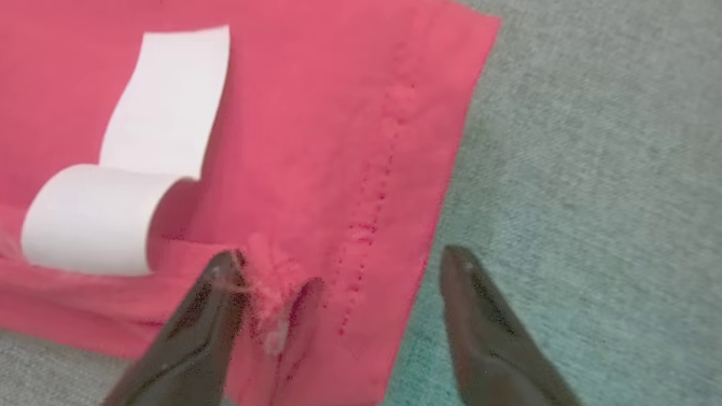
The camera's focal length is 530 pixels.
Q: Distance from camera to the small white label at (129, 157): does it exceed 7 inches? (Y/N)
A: N.
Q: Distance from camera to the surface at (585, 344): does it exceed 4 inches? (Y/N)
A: Y.
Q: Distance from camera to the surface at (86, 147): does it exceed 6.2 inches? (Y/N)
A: N.
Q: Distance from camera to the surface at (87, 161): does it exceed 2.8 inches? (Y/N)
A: Y.
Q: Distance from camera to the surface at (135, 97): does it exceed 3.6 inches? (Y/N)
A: Y.
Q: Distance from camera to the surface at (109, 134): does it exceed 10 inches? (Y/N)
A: N.
